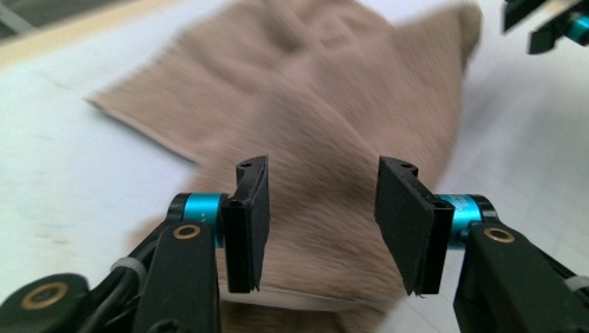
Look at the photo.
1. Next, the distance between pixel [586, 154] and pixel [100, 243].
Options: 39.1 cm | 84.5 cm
39.1 cm
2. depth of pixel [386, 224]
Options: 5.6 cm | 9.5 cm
9.5 cm
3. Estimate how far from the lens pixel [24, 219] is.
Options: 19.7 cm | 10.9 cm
19.7 cm
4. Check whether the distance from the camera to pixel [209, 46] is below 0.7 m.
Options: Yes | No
Yes
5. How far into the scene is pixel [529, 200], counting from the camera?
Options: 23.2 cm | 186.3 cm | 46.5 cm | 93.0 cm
23.2 cm
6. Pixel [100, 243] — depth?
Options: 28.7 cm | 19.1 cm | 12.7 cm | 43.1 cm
19.1 cm
